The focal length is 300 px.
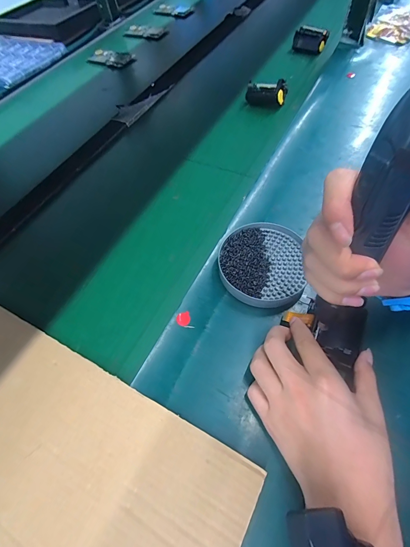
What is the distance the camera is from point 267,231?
0.401 metres

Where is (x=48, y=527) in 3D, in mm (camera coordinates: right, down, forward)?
(-134, 216, 254)

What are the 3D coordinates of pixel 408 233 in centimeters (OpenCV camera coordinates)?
(13.6, -2.7, 19.9)

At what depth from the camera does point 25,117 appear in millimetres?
667

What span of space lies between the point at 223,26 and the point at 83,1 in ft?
1.512

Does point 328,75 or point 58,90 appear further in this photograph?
point 58,90

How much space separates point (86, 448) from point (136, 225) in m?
0.292

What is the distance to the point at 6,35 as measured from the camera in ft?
2.935

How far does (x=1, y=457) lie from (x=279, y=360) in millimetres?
280

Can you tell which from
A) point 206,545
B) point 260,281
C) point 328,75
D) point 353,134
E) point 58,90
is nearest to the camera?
point 206,545

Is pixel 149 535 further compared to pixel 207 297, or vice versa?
pixel 207 297

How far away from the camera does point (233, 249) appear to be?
1.246 feet

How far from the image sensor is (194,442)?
0.276m

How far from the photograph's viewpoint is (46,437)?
29.1cm

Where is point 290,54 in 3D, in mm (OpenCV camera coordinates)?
(209, -533, 724)

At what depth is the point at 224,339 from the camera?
0.337m

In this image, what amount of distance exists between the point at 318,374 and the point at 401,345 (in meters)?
0.132

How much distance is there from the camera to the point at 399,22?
0.692 metres

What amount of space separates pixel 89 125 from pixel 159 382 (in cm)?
69.0

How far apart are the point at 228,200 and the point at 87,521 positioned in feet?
1.374

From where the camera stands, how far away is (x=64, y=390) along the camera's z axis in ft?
1.033

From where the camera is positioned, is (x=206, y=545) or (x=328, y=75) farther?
(x=328, y=75)

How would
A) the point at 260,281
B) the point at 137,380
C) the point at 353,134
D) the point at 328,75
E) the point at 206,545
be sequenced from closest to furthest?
the point at 206,545 < the point at 137,380 < the point at 260,281 < the point at 353,134 < the point at 328,75
